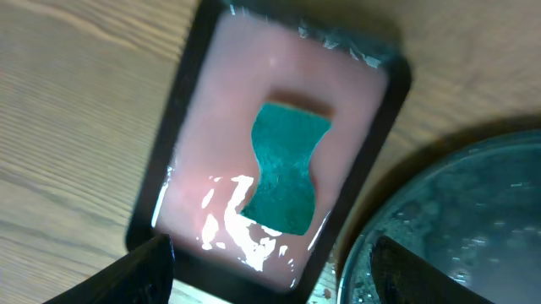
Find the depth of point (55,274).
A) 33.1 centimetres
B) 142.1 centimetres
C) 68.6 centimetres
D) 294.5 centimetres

A

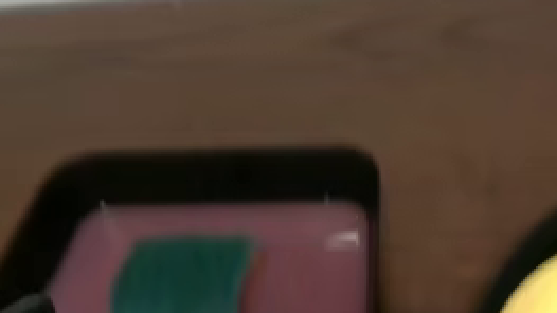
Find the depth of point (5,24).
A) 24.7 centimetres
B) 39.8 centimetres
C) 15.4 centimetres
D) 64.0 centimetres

D

